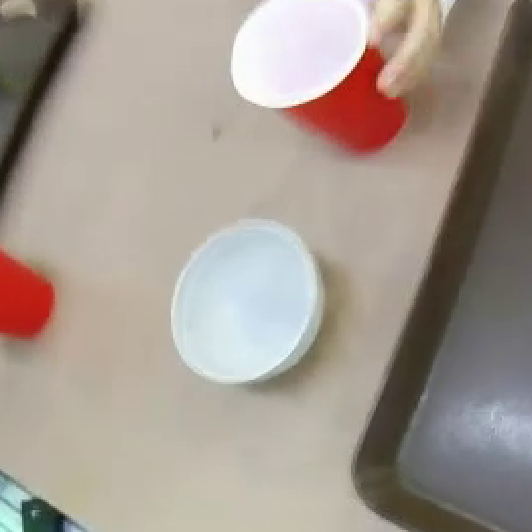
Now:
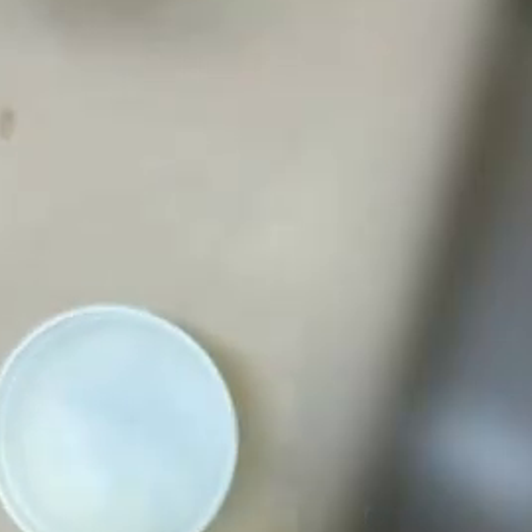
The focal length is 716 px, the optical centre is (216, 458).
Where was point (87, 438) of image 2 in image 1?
[244, 322]
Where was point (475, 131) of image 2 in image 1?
[500, 115]
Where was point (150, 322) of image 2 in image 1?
[276, 233]
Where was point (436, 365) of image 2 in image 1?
[465, 267]
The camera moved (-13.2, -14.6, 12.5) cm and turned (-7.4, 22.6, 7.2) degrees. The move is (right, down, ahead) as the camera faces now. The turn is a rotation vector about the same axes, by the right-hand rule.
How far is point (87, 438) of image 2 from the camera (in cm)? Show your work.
Same point in image 1: (244, 322)
Lens distortion: small
Corrected for the turn = (244, 322) rotated by (7.4, -22.6, -7.2) degrees = (-80, 225)
Disparity in y = 225 - 438 = -213 px
Pixels from centre = 225 - 458 = -233 px
Depth = (focal length * move down - pixels from centre * move ahead) / disparity = (716 * (-14.6) - (-233) * 12.5) / (-213) = (-10453.6 - (-2912.5)) / (-213) = -7541.1 / (-213) = 35.4 cm
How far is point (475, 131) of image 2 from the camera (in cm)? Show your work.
Same point in image 1: (500, 115)
Lens distortion: too large to triangulate
Depth by eye: about 29.8 cm
